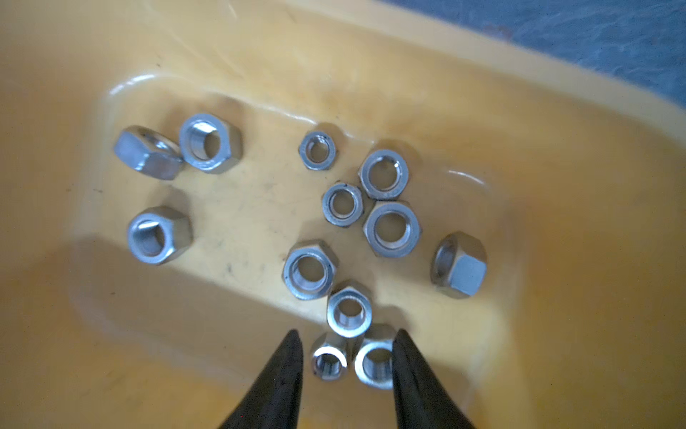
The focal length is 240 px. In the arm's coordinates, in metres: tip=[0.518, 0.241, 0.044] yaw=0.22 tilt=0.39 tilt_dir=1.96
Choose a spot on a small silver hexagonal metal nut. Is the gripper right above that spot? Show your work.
Small silver hexagonal metal nut: at (327, 355)
Where the gripper would land: (347, 325)
Offset right in the image ≈ -0.010 m
Offset up in the image ≈ -0.018 m
Image right, in the arm's axes = (cos(yaw), sin(yaw)) = (cos(0.22), sin(0.22)) = (0.976, 0.218)
Image up, in the arm's axes = (-sin(yaw), cos(yaw)) = (-0.218, 0.976)
Move = offset right × image right + offset up × image up = -0.010 × (0.976, 0.218) + (-0.018) × (-0.218, 0.976) = (-0.006, -0.020) m
New position = tip + move = (0.518, 0.241) + (-0.006, -0.020) = (0.512, 0.221) m
Distance to move = √((-0.006)² + (-0.020)²) = 0.021 m
Lined up (within 0.02 m)? 0.021 ≥ 0.02, so no
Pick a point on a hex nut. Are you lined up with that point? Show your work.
Hex nut: at (144, 149)
Where the gripper would land: (347, 325)
Offset right in the image ≈ -0.084 m
Offset up in the image ≈ 0.073 m
Image right, in the arm's axes = (cos(yaw), sin(yaw)) = (cos(0.22), sin(0.22)) = (0.976, 0.218)
Image up, in the arm's axes = (-sin(yaw), cos(yaw)) = (-0.218, 0.976)
Move = offset right × image right + offset up × image up = -0.084 × (0.976, 0.218) + 0.073 × (-0.218, 0.976) = (-0.098, 0.053) m
New position = tip + move = (0.518, 0.241) + (-0.098, 0.053) = (0.420, 0.294) m
Distance to move = √((-0.098)² + 0.053²) = 0.111 m
Lined up (within 0.02 m)? 0.111 ≥ 0.02, so no
